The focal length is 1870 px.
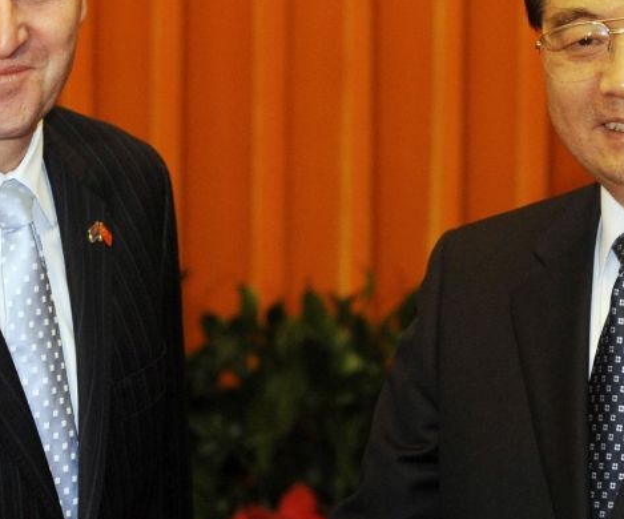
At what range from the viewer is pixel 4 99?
202 centimetres

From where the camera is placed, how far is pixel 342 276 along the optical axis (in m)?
4.83

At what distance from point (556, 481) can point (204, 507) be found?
242cm

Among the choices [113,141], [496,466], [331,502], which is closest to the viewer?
[496,466]

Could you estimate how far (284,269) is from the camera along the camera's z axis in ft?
16.0

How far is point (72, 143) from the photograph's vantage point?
2282 millimetres

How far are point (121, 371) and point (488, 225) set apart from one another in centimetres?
47

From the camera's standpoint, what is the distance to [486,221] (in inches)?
88.7

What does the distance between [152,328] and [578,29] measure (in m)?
0.61

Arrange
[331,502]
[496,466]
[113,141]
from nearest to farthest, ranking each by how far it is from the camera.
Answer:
[496,466], [113,141], [331,502]

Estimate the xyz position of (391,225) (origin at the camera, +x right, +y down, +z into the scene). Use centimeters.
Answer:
(21, -9, 483)

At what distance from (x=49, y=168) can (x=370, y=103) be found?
8.66 feet

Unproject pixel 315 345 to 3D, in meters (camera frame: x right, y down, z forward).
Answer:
(0.01, 0.20, 4.45)

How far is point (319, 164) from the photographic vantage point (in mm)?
4821

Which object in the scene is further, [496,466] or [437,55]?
[437,55]

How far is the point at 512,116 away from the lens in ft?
15.6

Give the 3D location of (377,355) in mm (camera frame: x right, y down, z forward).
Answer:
(156, 231, 4467)

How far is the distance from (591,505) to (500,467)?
109mm

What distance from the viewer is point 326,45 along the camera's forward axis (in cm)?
479

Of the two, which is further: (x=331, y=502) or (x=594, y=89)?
(x=331, y=502)

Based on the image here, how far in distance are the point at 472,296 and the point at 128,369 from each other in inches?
15.9

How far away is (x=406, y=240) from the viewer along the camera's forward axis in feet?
15.8

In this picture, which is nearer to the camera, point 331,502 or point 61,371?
point 61,371
